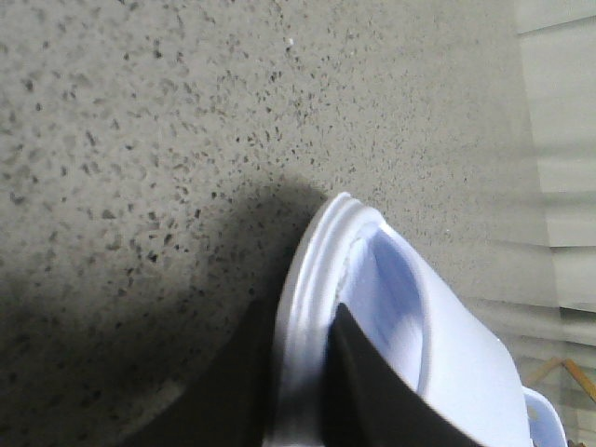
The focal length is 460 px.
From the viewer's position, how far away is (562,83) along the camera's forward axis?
53.3 centimetres

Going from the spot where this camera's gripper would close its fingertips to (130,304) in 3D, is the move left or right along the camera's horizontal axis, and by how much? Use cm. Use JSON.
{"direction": "left", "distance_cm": 4.0}

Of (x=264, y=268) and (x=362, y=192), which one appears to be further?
(x=362, y=192)

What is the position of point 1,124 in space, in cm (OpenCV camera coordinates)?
(-5.7, -1.6, 8.9)

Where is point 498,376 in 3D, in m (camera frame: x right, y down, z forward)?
(0.068, 0.058, 0.157)

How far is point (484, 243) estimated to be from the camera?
0.393 m

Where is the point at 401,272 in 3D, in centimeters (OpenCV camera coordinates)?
(3.5, 2.3, 15.4)

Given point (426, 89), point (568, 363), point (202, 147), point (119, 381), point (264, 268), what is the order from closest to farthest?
point (119, 381)
point (202, 147)
point (264, 268)
point (426, 89)
point (568, 363)

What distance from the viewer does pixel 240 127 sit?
14.4 centimetres

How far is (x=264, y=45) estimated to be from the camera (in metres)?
0.154

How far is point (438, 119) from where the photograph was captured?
0.963 ft

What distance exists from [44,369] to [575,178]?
0.688 metres

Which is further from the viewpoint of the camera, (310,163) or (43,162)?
(310,163)

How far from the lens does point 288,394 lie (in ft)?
0.303

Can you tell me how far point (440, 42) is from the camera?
29.5 cm

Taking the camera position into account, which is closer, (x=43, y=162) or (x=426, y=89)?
(x=43, y=162)

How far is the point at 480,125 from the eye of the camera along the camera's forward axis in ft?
1.239

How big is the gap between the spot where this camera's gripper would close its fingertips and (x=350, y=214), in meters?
0.036

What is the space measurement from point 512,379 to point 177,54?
15.4 centimetres

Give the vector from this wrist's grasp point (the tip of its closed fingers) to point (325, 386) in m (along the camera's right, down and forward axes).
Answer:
(0.006, 0.005, -0.019)

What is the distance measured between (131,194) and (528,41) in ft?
1.720

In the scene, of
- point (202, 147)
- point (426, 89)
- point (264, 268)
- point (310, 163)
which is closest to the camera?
point (202, 147)

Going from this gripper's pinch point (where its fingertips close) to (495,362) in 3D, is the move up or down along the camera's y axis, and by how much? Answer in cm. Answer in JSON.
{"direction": "down", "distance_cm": 2.1}

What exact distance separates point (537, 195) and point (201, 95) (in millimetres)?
613

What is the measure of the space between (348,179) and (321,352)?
113mm

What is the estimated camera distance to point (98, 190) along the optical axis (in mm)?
105

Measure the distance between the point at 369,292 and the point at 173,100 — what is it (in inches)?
3.44
